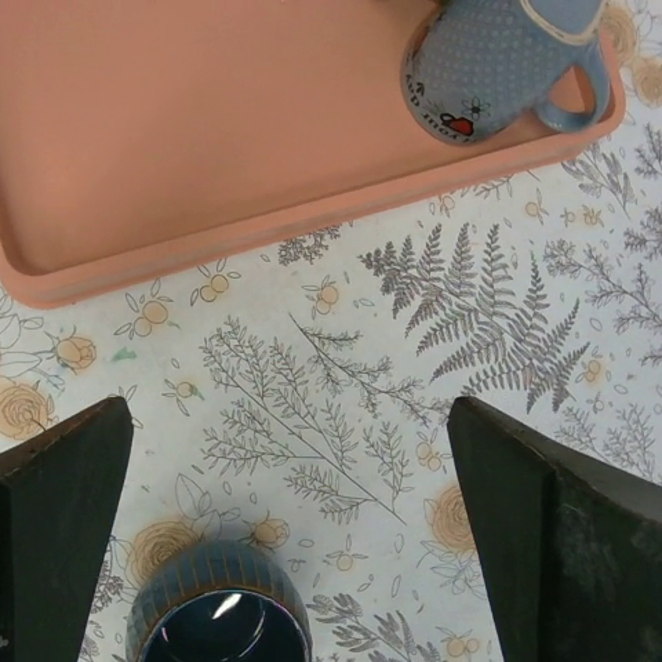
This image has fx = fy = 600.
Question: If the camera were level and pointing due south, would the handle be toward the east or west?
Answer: west

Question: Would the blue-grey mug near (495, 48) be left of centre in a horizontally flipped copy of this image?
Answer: yes

